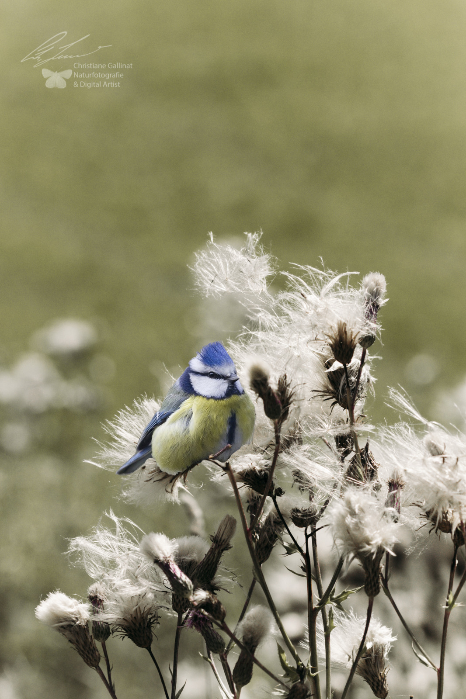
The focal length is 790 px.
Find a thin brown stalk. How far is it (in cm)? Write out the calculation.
Position in the image: (258, 568)
Endpoints: (224, 465), (297, 667)
Size in the image = √((297 − 224)² + (667 − 465)²) = 215 px
Physical size ≈ 12.3 cm
Distance = focal length × physical size ÷ size in the image = 790 × 12.3 ÷ 215 = 45.2 cm
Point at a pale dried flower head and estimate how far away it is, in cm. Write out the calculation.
Position in the image: (362, 532)
Endpoints: (350, 487), (378, 593)
Size in the image = √((378 − 350)² + (593 − 487)²) = 110 px
Physical size ≈ 6.1 cm
Distance = focal length × physical size ÷ size in the image = 790 × 6.1 ÷ 110 = 43.8 cm
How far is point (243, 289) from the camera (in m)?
0.533
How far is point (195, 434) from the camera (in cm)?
45.4
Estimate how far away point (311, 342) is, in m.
0.498
